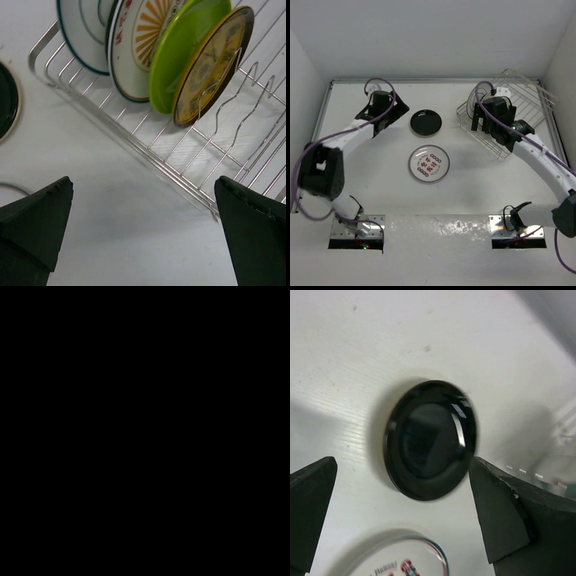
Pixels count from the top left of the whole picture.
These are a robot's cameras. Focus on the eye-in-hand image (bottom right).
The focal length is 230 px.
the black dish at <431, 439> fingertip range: 15 cm
